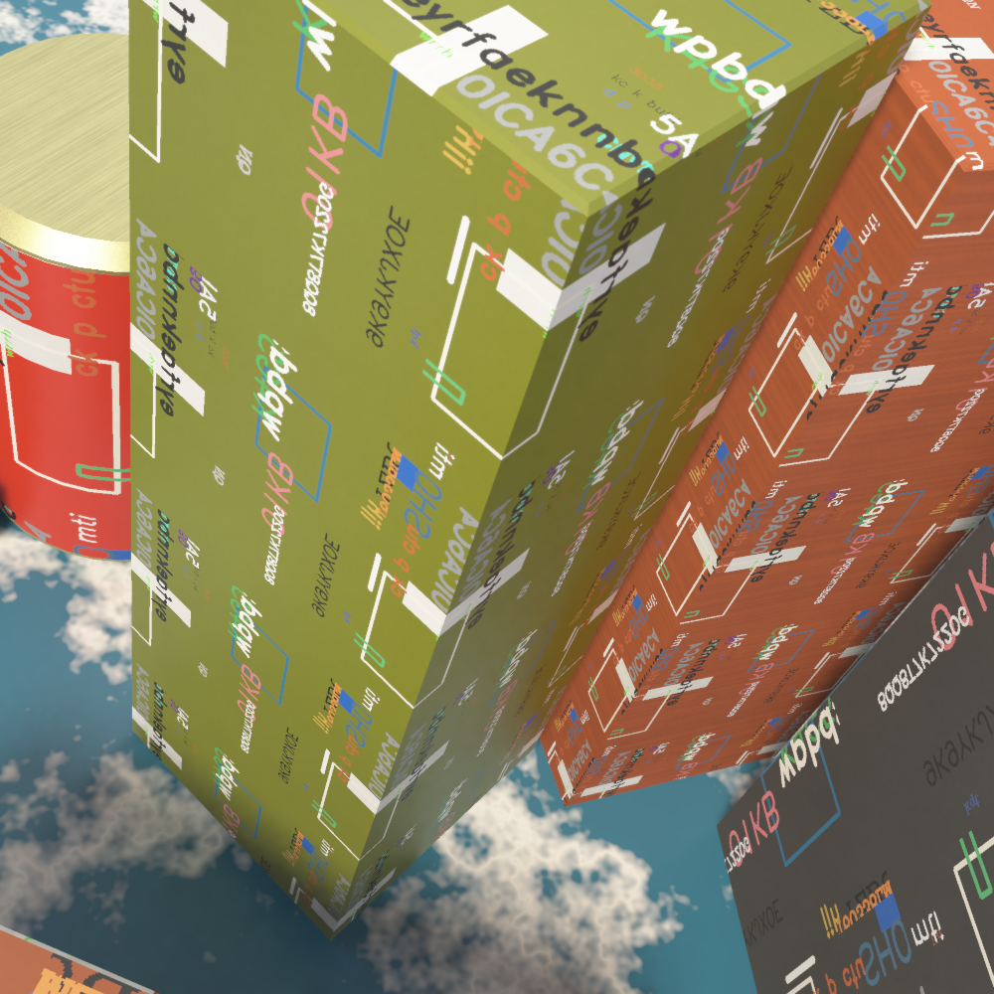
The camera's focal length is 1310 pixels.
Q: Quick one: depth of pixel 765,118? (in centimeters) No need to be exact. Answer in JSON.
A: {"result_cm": 15}
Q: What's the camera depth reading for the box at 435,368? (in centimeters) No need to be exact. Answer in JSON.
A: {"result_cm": 15}
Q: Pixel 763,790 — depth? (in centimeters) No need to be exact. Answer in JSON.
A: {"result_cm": 30}
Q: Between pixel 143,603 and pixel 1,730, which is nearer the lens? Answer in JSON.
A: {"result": "pixel 143,603"}
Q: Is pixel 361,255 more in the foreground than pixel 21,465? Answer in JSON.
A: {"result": true}
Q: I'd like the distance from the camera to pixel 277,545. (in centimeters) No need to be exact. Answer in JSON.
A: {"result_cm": 21}
